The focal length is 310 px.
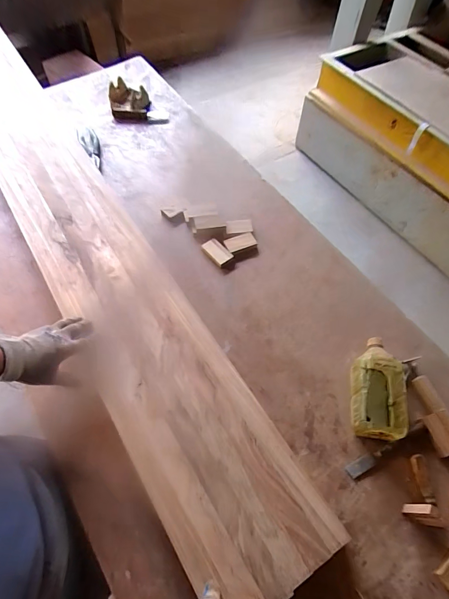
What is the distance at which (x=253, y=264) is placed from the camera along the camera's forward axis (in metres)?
0.851

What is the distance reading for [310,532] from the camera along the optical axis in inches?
18.26

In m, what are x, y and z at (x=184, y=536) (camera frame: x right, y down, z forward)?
(-0.066, 0.389, 0.456)

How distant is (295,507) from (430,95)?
5.623 ft

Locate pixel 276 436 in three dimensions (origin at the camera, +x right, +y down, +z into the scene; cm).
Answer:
(9.7, 26.2, 55.6)

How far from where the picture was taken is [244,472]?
516mm

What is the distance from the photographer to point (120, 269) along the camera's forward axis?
30.73 inches

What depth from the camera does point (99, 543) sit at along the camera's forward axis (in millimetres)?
466

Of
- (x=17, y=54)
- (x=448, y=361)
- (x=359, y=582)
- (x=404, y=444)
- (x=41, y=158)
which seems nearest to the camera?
(x=359, y=582)

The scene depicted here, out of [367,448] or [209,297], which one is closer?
[367,448]

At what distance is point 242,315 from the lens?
0.756m

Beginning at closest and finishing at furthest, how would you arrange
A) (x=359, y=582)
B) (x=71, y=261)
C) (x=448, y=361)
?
(x=359, y=582) → (x=448, y=361) → (x=71, y=261)

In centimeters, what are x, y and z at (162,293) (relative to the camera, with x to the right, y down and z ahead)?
(-14.2, -0.4, 73.1)

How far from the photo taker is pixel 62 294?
73.0 cm

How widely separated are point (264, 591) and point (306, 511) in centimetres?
13.5

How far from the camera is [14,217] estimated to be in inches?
35.09

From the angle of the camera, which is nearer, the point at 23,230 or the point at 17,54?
the point at 23,230

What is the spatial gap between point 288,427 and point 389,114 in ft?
5.451

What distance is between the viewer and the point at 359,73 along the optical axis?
1.584m

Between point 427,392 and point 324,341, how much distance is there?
22.9 centimetres

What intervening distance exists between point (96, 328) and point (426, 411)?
0.702 metres

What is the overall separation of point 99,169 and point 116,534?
3.292ft
